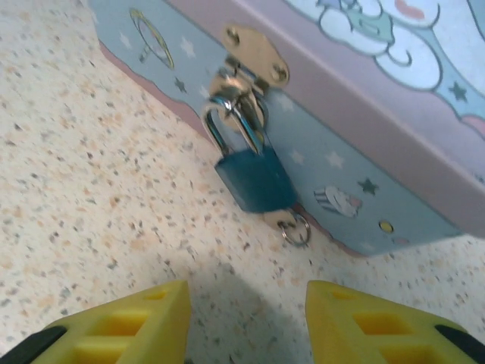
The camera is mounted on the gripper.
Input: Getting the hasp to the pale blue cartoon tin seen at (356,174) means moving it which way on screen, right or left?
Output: right
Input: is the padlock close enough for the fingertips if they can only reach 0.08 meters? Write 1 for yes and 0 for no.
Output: 1
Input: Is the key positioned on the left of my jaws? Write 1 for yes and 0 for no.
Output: 0
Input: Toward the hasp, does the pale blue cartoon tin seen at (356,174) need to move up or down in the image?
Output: up
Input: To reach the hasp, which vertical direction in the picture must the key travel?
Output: up
